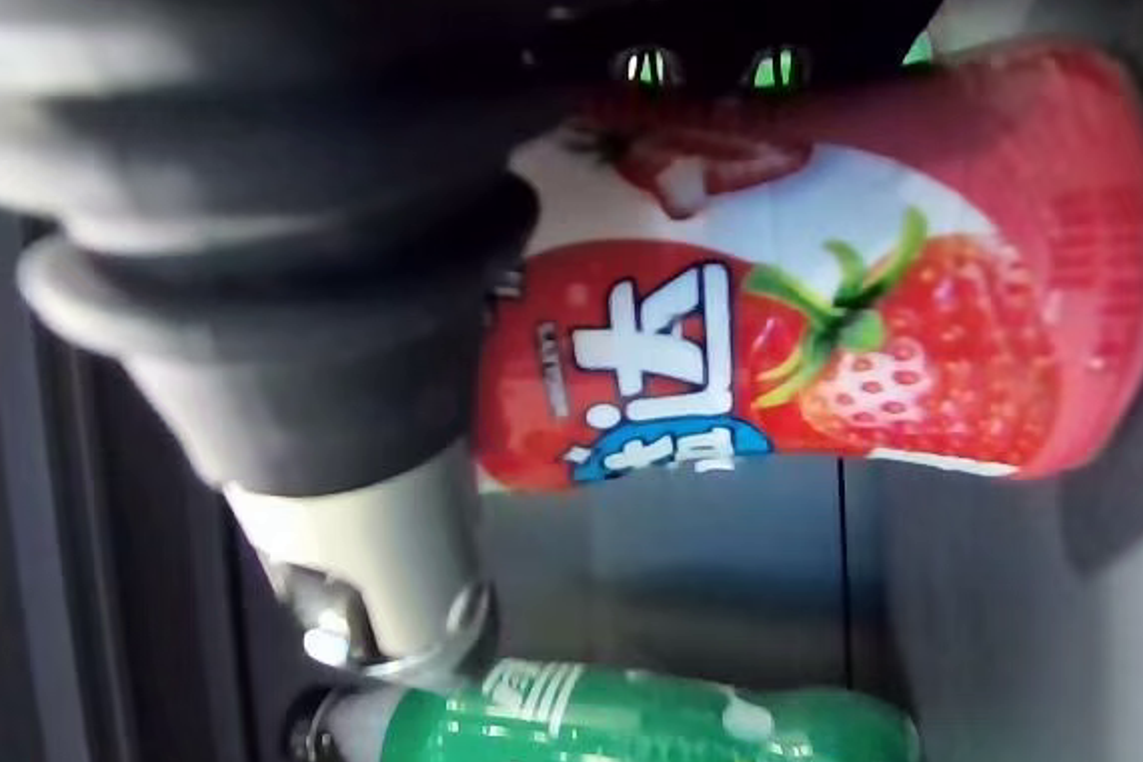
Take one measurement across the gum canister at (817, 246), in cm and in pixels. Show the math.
Real size ≈ 4.7 cm
Edges: (814, 95), (823, 453)
Size in pixels = √((823 − 814)² + (453 − 95)²) = 358 px
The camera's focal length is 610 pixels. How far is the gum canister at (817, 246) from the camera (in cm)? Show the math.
Depth = focal length × real size / size in pixels = 610 × 4.7 / 358 = 8.0 cm
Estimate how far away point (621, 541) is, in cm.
26.9
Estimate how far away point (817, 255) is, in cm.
7.5
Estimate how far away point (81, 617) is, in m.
0.247
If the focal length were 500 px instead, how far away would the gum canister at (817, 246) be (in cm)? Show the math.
Depth = focal length × real size / size in pixels = 500 × 4.7 / 358 = 6.6 cm
